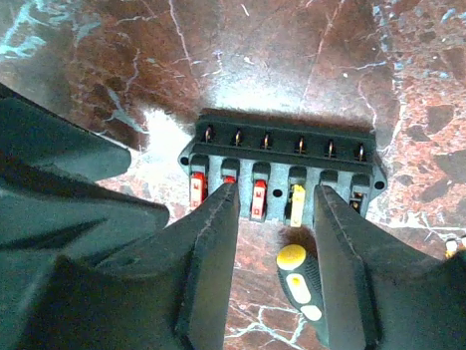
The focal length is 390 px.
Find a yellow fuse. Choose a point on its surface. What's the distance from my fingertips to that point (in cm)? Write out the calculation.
Where the fingertips would meet: pixel (263, 190), depth ≈ 14.9 cm
Yellow fuse: pixel (299, 189), depth ≈ 18.0 cm
Forward = object depth - fingertip depth = 18.0 - 14.9 = 3.1 cm
Right of the fingertips ≈ 1.5 cm
Down from the fingertips ≈ 0.4 cm
Total distance = sqrt(forward^2 + right^2 + down^2) = sqrt(3.1^2 + 1.5^2 + 0.4^2) = 3.5 cm
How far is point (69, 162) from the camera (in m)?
0.186
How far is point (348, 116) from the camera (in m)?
0.199
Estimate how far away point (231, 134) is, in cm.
20.1
